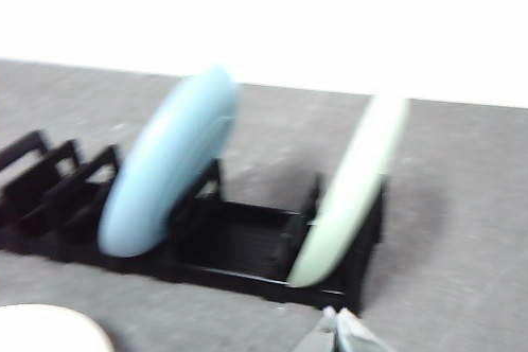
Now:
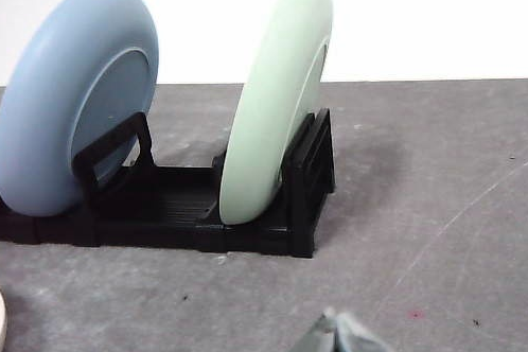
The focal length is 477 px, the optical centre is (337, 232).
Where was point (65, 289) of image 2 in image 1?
[151, 329]
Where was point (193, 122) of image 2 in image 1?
[252, 138]
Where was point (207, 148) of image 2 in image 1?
[266, 173]
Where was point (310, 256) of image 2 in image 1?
[358, 316]
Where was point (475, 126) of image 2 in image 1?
[519, 174]
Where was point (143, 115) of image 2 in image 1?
[219, 161]
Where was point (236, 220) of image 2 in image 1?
[302, 285]
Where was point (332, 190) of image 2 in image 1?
[379, 241]
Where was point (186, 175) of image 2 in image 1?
[249, 212]
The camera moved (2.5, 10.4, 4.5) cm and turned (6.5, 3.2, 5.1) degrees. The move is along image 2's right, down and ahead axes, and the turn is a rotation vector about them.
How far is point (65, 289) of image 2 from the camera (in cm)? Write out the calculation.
Match in image 1: (151, 329)
Lens distortion: small
Without the rotation = (151, 329) rotated by (-6.5, -3.2, -5.1) degrees = (125, 409)
Parallax in y = 409 − 289 = 120 px
Pixels from centre = 409 − 232 = 177 px
Depth = (focal length × move down − pixels from centre × move ahead) ÷ parallax = (477 × 10.4 − 177 × 4.5) ÷ 120 = (4960.8 − 796.5) ÷ 120 = 4164.3 ÷ 120 = 34.7 cm
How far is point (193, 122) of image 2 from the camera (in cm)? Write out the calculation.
Match in image 1: (252, 138)
Lens distortion: small
Without the rotation = (252, 138) rotated by (-6.5, -3.2, -5.1) degrees = (220, 201)
Parallax in y = 201 − 122 = 79 px
Pixels from centre = 201 − 232 = -31 px
Depth = (focal length × move down − pixels from centre × move ahead) ÷ parallax = (477 × 10.4 − (-31) × 4.5) ÷ 79 = (4960.8 − (-139.5)) ÷ 79 = 5100.3 ÷ 79 = 64.6 cm
